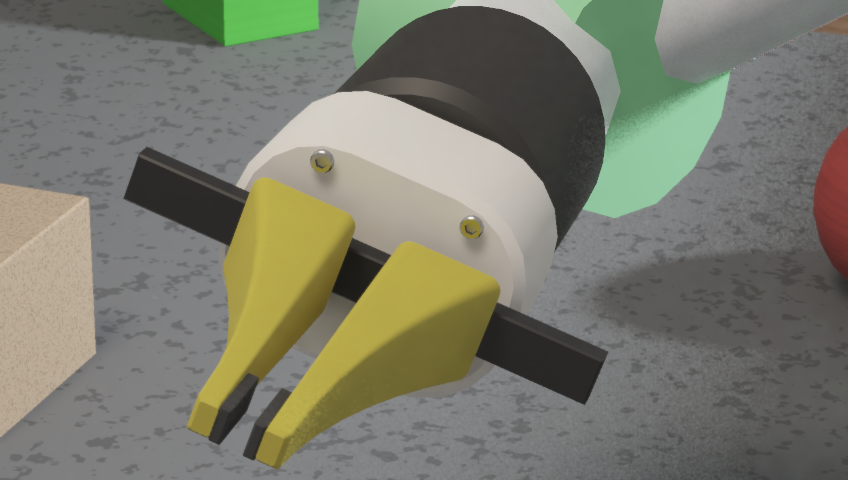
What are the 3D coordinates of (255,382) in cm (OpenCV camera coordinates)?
(-3.1, 2.6, 57.9)

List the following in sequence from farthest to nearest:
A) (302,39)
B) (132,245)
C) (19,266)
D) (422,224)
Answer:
1. (302,39)
2. (132,245)
3. (19,266)
4. (422,224)

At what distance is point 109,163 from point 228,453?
9.91 inches

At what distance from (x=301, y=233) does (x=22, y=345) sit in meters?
0.390

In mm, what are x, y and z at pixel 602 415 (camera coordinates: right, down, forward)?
(58, 57, 1015)

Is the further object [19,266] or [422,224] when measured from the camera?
[19,266]

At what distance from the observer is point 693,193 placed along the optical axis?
3.895 ft

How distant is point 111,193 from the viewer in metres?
1.186

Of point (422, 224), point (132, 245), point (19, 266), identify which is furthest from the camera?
point (132, 245)

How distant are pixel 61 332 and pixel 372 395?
0.431 meters

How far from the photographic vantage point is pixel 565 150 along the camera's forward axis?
700 mm

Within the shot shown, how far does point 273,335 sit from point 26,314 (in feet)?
1.379

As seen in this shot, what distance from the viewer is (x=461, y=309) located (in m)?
0.629

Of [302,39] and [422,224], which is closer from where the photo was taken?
[422,224]

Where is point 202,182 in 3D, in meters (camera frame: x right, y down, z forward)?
(-0.046, -0.012, 0.649)

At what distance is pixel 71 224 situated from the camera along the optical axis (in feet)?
3.357

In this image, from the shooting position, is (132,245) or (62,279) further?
(132,245)

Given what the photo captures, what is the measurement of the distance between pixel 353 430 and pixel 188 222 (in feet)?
1.181

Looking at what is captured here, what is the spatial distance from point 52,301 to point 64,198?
0.036 metres

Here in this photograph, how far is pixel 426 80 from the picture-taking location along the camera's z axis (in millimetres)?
678

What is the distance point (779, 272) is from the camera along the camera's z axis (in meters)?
1.120

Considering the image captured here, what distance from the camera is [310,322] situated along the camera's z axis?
63.8 centimetres

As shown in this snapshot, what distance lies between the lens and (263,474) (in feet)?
3.205
